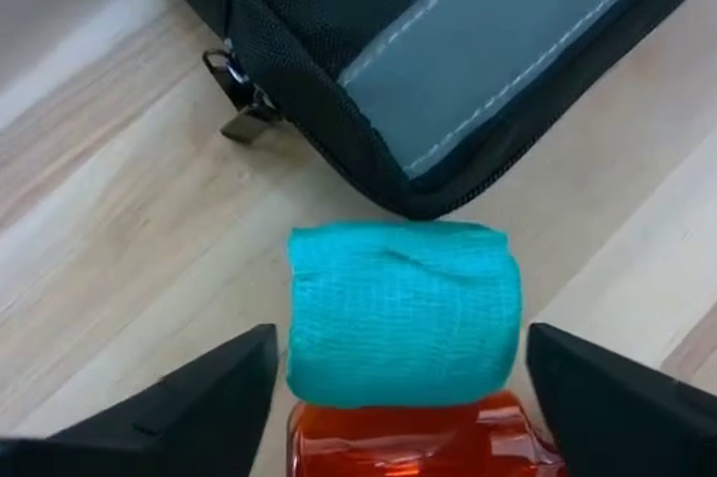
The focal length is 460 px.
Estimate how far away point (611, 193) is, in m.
0.156
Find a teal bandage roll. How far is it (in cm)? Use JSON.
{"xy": [406, 288], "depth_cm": 9.8}
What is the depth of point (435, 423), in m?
0.121
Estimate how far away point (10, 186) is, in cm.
13.2
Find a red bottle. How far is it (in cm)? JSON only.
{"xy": [453, 459], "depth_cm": 11.8}
